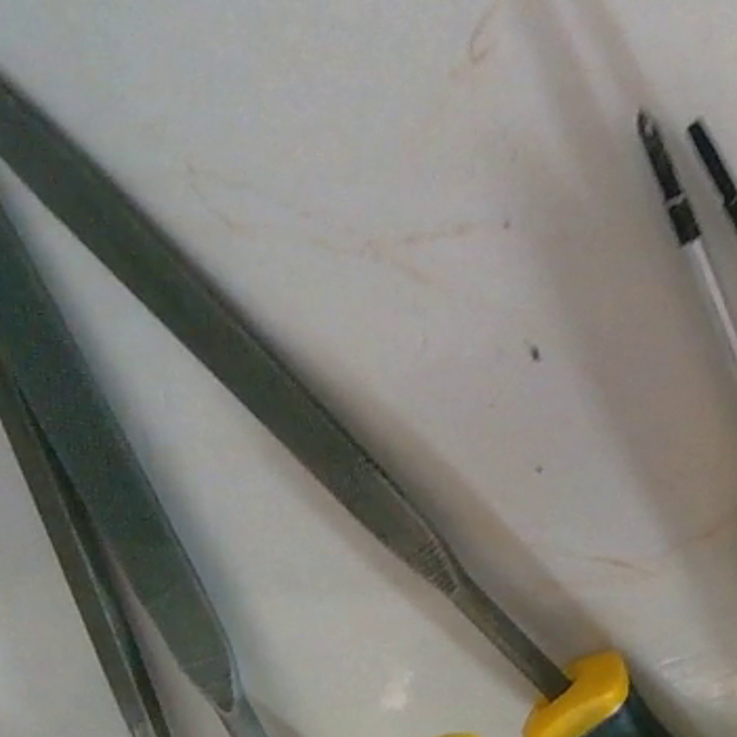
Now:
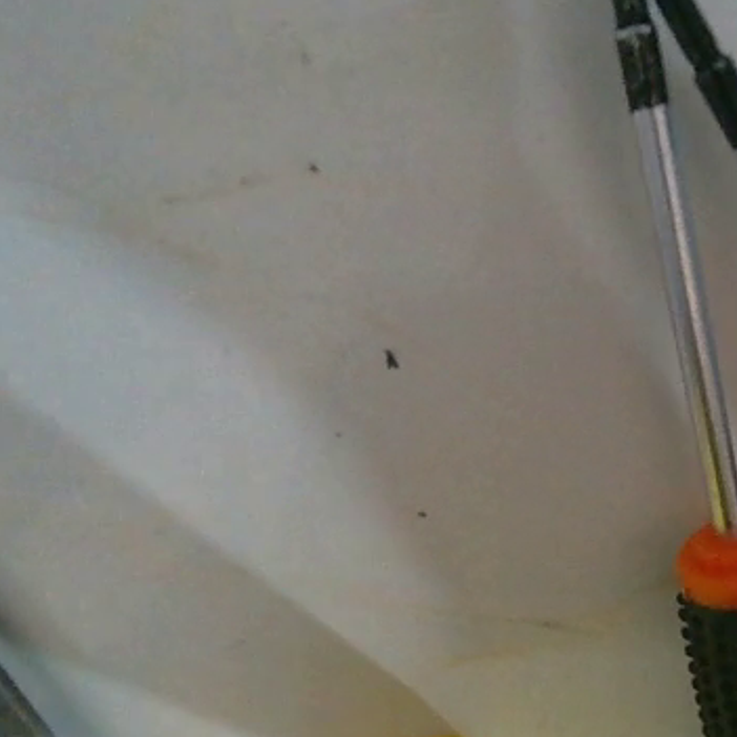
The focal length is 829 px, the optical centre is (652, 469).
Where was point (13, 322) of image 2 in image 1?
[288, 310]
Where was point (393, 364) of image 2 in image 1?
[536, 357]
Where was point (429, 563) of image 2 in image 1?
[537, 506]
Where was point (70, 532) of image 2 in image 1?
[286, 464]
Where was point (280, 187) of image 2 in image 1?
[483, 235]
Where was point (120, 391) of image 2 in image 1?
[347, 363]
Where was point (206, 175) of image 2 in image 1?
[437, 224]
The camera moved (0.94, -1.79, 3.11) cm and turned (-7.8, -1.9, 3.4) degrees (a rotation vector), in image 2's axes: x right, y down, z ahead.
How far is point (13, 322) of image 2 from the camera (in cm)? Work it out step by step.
In image 1: (288, 310)
Lens distortion: too large to triangulate
Depth: about 6.5 cm
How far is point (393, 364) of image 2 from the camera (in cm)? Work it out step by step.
In image 1: (536, 357)
Lens distortion: small
Without the rotation = (536, 357) rotated by (7.8, 1.9, -3.4) degrees = (551, 247)
Shift in x = 551 - 393 = 158 px
Pixels from centre = 551 - 652 = -101 px
Depth = (focal length * move right - pixels from centre * move ahead) / shift = (829 * 0.94 - (-101) * 3.11) / 158 = (779.26 - (-314.11)) / 158 = 1093.37 / 158 = 6.9 cm
